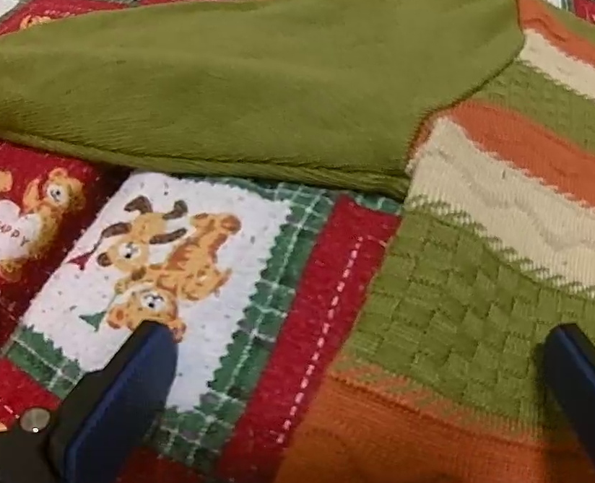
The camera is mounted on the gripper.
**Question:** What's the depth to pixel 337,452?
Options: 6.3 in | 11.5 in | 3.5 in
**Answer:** 3.5 in

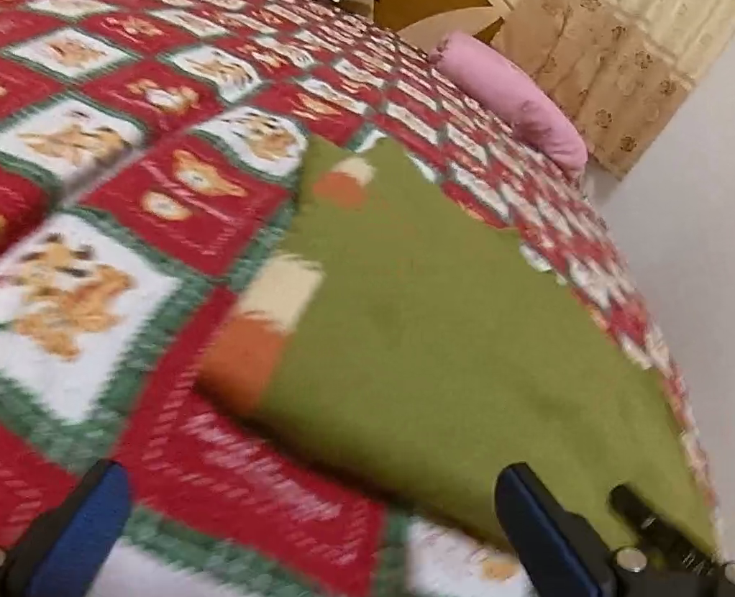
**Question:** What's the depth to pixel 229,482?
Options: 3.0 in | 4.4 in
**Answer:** 4.4 in

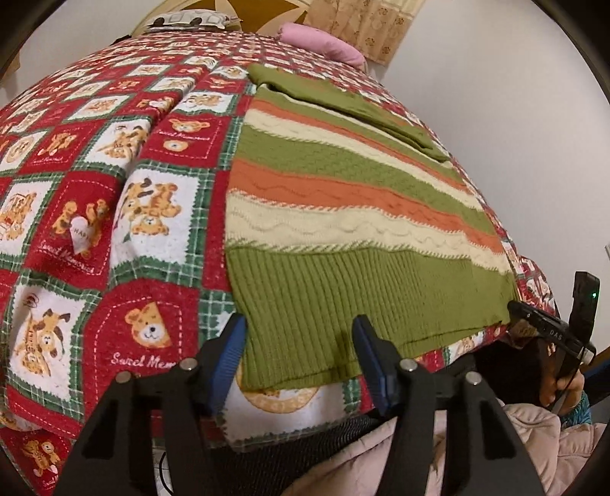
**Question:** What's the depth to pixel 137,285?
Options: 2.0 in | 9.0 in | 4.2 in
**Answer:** 4.2 in

